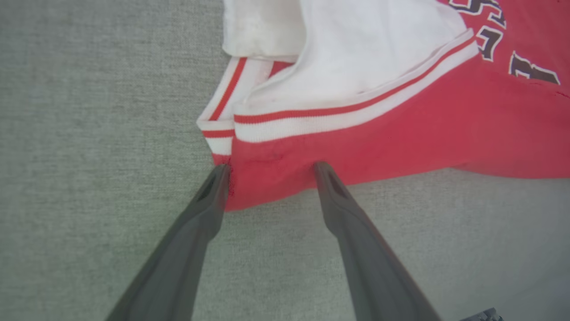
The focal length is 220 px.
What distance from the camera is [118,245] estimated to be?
0.338 feet

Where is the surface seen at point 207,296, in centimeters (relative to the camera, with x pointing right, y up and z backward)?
(-4.2, -7.9, -11.7)

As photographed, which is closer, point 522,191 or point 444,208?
point 444,208

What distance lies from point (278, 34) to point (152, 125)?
0.260ft

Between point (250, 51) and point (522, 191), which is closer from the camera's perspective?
point (250, 51)

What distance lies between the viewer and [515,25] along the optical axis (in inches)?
6.86

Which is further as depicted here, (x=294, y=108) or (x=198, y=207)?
(x=294, y=108)

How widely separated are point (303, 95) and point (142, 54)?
0.276 feet

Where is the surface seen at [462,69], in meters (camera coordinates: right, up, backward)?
(0.122, 0.057, -0.144)

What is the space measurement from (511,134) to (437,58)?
0.109m

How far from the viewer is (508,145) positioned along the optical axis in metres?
0.166

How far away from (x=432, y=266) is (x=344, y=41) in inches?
6.59

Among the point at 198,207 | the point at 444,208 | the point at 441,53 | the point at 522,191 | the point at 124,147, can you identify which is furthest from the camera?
the point at 522,191

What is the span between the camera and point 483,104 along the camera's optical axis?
15.9cm

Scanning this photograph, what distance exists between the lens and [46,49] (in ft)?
0.321

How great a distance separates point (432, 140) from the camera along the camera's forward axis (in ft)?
0.480

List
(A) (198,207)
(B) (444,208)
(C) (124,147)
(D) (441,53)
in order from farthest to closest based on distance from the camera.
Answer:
(B) (444,208)
(D) (441,53)
(C) (124,147)
(A) (198,207)

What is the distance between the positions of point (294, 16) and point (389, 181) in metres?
0.113

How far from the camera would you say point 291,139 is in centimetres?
10.8

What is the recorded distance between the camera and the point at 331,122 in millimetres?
110

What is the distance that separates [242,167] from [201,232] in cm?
4.2

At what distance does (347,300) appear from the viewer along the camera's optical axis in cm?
14.1

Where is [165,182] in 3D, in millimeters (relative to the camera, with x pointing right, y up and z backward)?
(-59, -15, -108)
